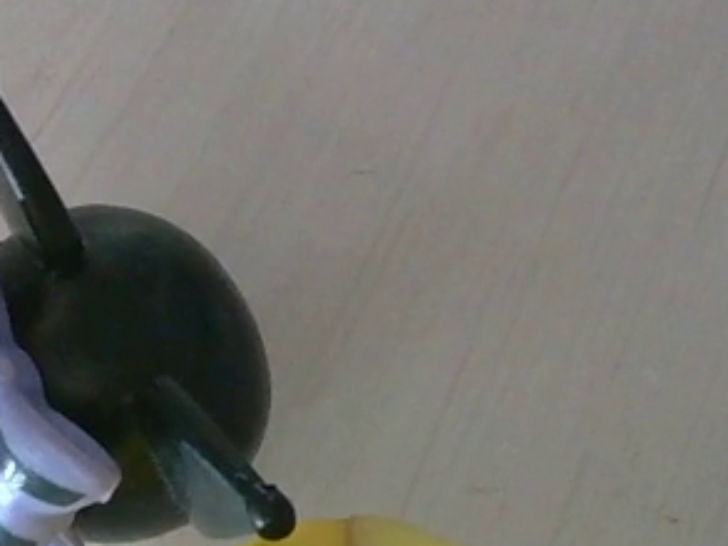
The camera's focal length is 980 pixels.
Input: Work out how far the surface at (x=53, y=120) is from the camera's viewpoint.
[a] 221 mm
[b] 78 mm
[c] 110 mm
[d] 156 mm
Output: d
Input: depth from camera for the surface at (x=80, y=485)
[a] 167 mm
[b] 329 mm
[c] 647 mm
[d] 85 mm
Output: d
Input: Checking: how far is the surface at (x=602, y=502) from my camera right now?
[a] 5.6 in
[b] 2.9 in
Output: a
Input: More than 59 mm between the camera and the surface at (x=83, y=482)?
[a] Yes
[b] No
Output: a
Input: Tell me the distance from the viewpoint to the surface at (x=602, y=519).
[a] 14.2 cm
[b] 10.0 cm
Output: a
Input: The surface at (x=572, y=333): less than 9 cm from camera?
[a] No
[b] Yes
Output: a
